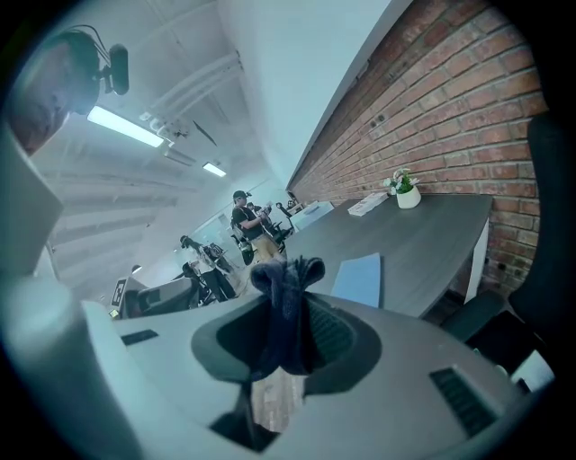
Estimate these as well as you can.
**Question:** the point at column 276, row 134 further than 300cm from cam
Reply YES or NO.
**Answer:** NO.

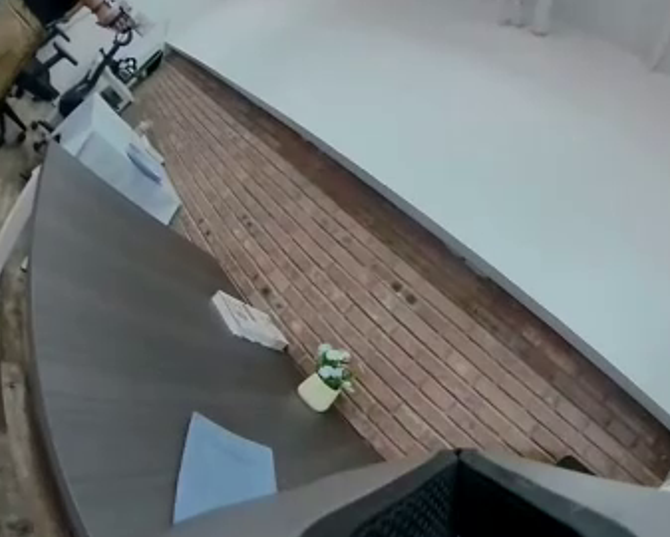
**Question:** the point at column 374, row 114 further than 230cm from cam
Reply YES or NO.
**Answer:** NO.

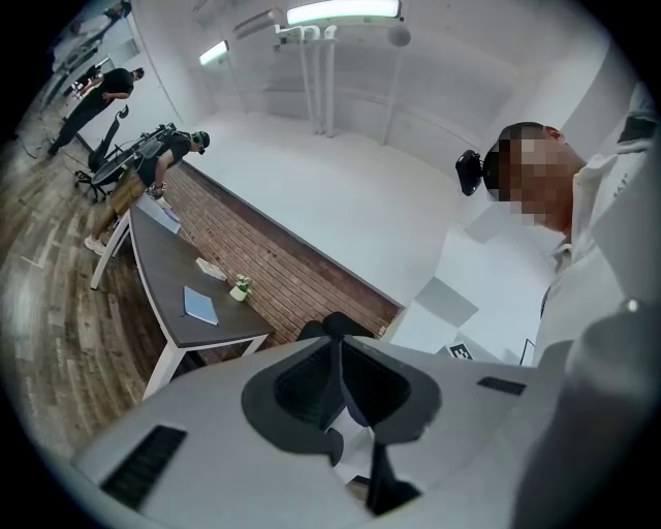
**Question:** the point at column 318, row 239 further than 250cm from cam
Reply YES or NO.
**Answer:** NO.

